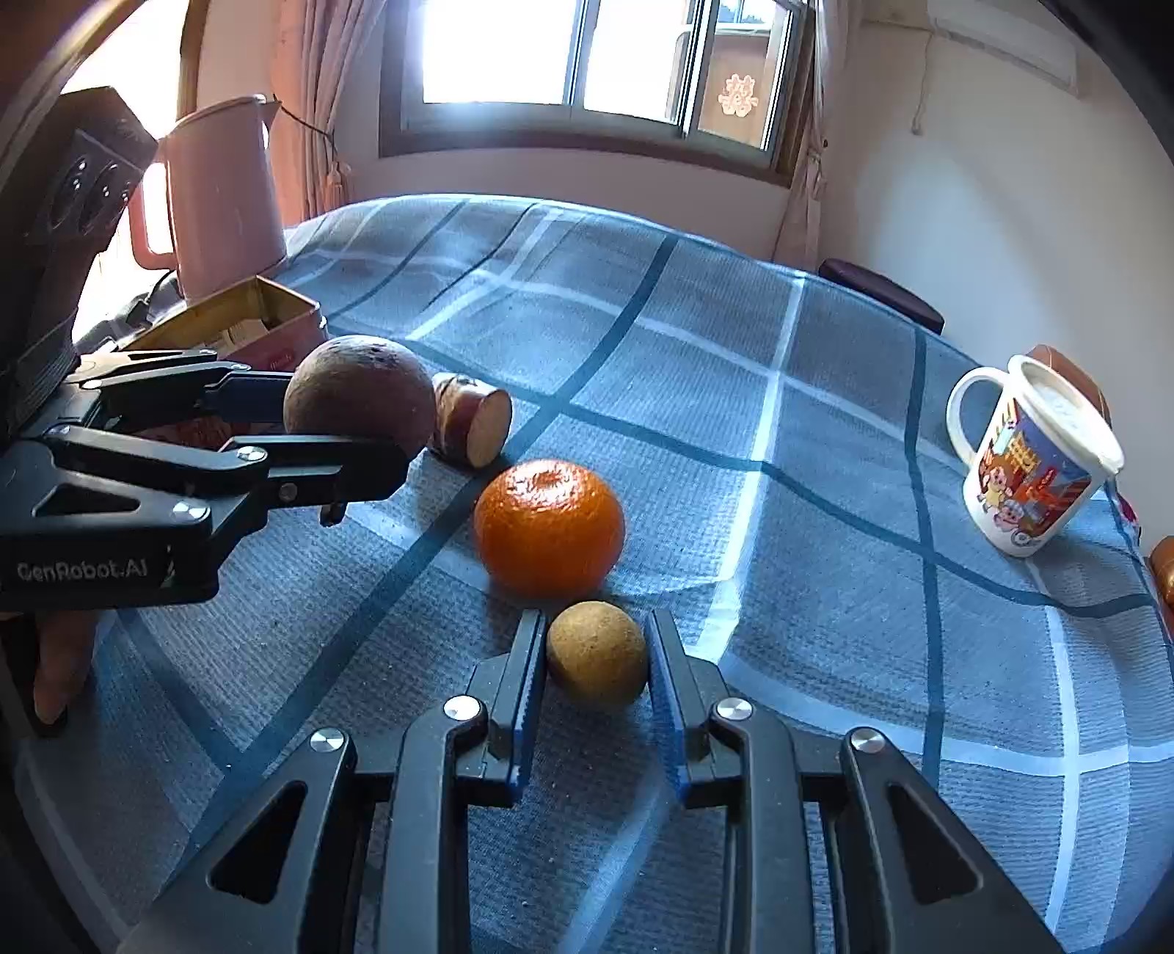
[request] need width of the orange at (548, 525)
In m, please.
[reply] Somewhere near 0.044 m.
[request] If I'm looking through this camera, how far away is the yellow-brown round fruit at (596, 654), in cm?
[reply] It's 10.0 cm away.
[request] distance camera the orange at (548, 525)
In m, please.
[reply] It's 0.123 m away.
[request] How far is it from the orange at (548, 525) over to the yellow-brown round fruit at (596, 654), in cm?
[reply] Just about 3.9 cm.
